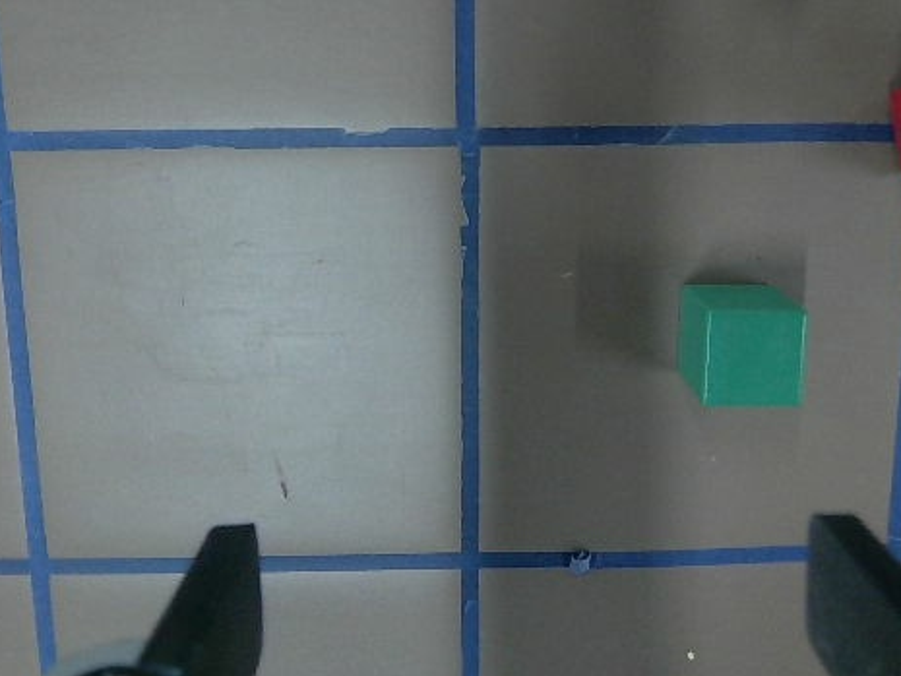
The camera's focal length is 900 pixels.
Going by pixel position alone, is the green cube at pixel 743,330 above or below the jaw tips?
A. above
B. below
A

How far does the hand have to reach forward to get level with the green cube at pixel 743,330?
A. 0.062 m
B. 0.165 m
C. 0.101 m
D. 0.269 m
D

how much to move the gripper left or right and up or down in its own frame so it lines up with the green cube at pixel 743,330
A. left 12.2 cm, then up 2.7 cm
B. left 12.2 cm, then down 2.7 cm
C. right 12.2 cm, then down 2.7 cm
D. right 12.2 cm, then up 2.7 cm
C

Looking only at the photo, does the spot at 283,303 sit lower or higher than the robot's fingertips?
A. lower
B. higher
B

